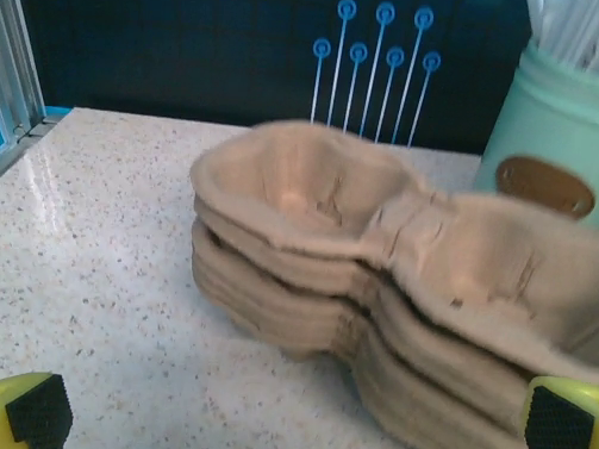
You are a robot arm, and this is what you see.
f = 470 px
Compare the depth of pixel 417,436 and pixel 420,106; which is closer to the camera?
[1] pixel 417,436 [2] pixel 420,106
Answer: [1] pixel 417,436
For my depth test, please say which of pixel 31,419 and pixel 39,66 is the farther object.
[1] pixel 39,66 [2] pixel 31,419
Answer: [1] pixel 39,66
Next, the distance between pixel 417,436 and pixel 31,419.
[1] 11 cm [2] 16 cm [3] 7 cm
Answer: [2] 16 cm
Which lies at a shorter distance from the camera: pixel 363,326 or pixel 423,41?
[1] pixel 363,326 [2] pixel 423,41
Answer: [1] pixel 363,326
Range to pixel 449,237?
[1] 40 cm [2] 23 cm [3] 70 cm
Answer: [2] 23 cm
